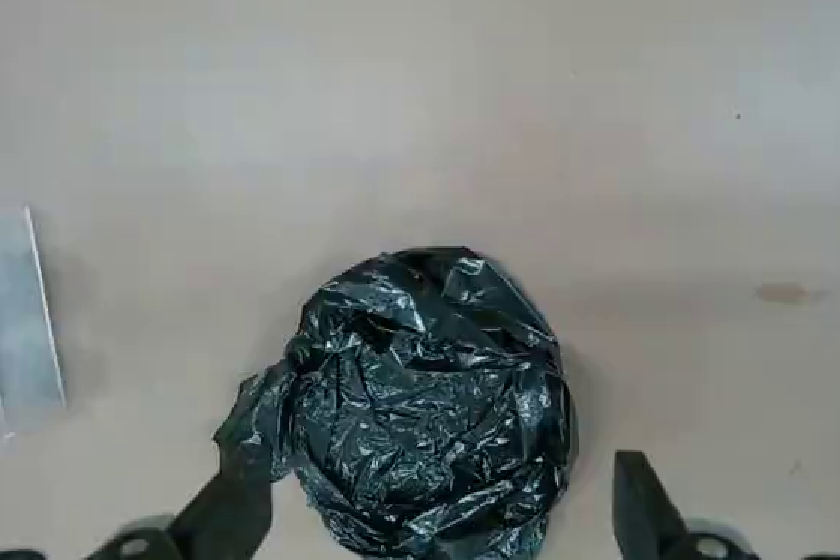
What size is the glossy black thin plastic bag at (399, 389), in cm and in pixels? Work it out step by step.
Real size ~ 32.7 cm
Edge pixels: (303, 313), (550, 507)
Size in pixels = sqrt((550 - 303)**2 + (507 - 313)**2) = 314 px
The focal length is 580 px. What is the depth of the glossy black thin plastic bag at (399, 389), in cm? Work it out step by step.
Distance = focal length * real size / size in pixels = 580 * 32.7 / 314 = 60.4 cm
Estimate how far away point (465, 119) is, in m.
0.59
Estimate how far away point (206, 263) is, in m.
0.63
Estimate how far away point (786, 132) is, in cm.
58.4
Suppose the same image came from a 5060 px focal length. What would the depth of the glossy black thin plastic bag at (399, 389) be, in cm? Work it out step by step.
Distance = focal length * real size / size in pixels = 5060 * 32.7 / 314 = 526.9 cm
